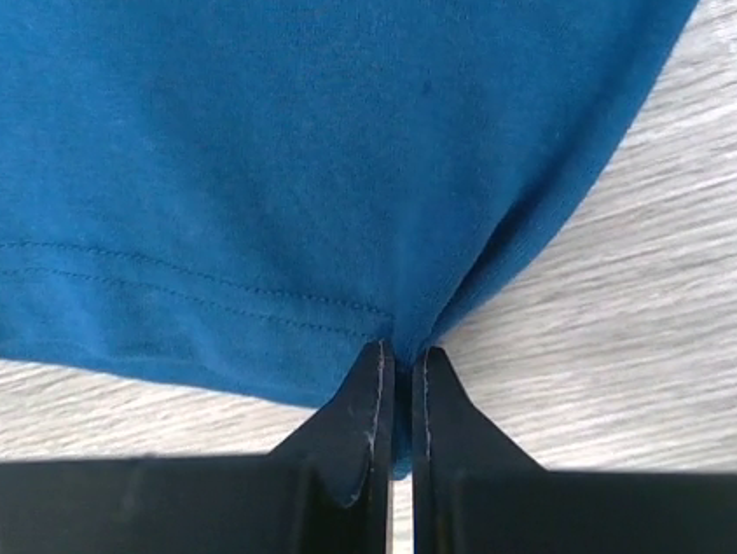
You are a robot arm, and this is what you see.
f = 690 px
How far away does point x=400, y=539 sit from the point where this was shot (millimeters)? 175 mm
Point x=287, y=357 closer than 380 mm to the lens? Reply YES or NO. YES
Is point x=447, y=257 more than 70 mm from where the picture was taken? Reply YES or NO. YES
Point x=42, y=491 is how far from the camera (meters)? 0.036 m
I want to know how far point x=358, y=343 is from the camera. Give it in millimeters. 151 mm
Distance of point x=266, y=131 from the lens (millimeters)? 137 mm
